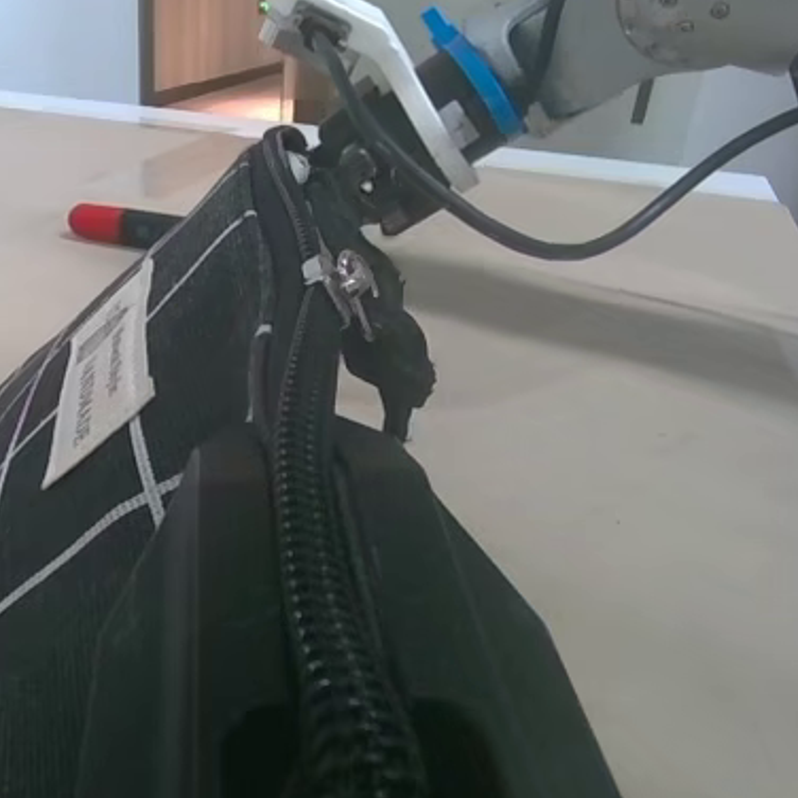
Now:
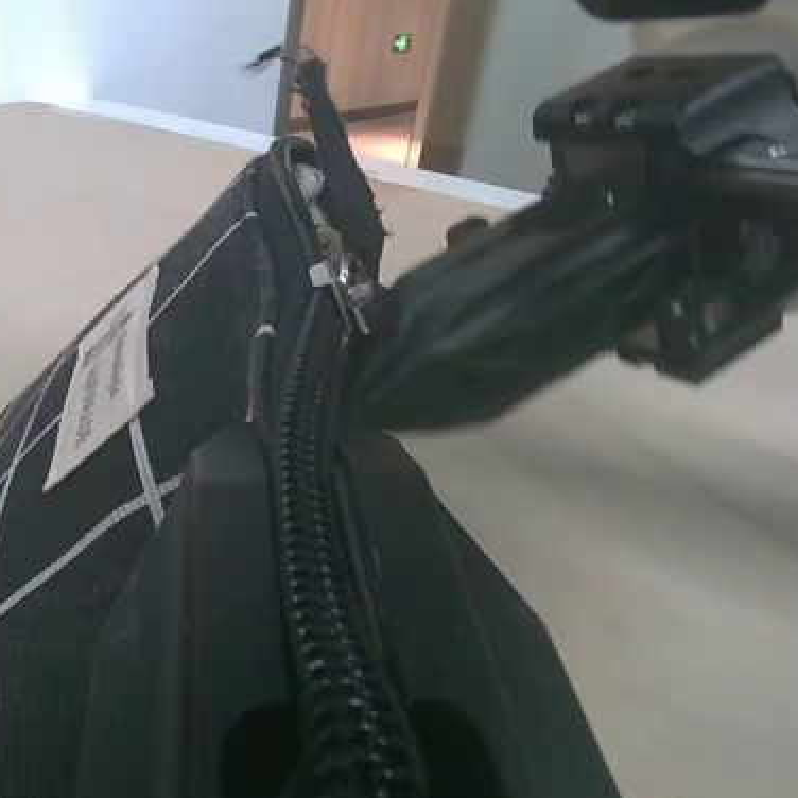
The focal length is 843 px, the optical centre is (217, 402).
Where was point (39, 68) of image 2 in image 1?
out of view
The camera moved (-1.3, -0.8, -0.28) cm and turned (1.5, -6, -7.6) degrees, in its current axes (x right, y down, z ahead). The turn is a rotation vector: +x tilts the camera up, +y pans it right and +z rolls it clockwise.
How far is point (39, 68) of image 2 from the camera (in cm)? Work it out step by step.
Same point in image 1: out of view, so can't triangulate
Estimated depth ~ 91.4 cm
